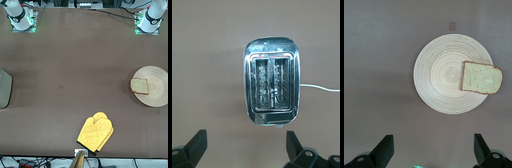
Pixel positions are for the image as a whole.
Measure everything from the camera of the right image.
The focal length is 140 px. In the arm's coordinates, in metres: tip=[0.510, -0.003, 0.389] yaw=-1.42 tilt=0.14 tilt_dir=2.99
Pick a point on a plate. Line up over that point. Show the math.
Plate: pixel (442, 73)
Going straight down, the gripper lands at: (444, 79)
Gap right in the picture: about -0.009 m
Gap up in the picture: about 0.023 m
Picture right, in the arm's axes = (cos(yaw), sin(yaw)) = (cos(-1.42), sin(-1.42)) = (0.150, -0.989)
Picture up, in the arm's axes = (-sin(yaw), cos(yaw)) = (0.989, 0.150)
Move = gap right * picture right + gap up * picture up = -0.009 * (0.150, -0.989) + 0.023 * (0.989, 0.150) = (0.021, 0.012) m
New position = tip + move = (0.510, -0.003) + (0.021, 0.012) = (0.531, 0.009) m
Distance to move = sqrt(0.021^2 + 0.012^2) = 0.024 m
Lined up before the move (within 0.02 m)? 0.024 >= 0.02, so no
